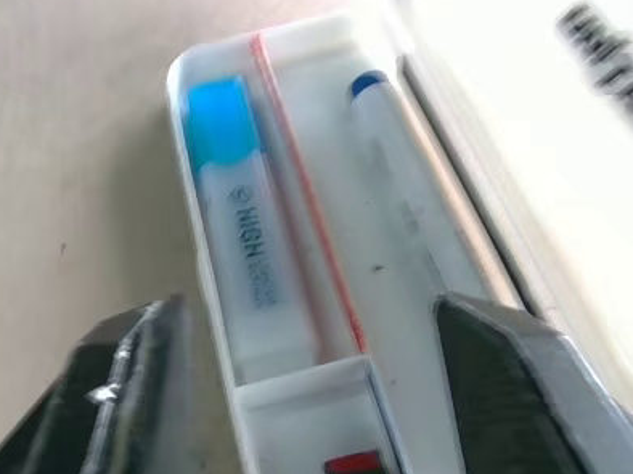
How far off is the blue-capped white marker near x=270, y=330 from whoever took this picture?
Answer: It's 18.1 centimeters away.
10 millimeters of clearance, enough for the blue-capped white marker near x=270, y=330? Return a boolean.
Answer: false
